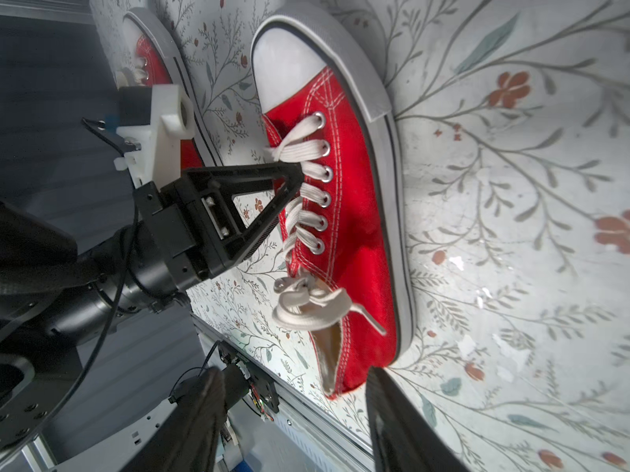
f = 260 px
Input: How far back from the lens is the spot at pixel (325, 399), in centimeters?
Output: ~35.1 centimeters
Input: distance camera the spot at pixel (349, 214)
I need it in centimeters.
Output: ~17.3 centimeters
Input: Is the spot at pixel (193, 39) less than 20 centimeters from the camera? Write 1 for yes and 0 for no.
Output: 0
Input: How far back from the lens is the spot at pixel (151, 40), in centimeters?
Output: ~30.2 centimeters
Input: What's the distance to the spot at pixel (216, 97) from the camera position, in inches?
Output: ~12.0 inches
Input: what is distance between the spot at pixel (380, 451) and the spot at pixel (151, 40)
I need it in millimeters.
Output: ~418 millimeters
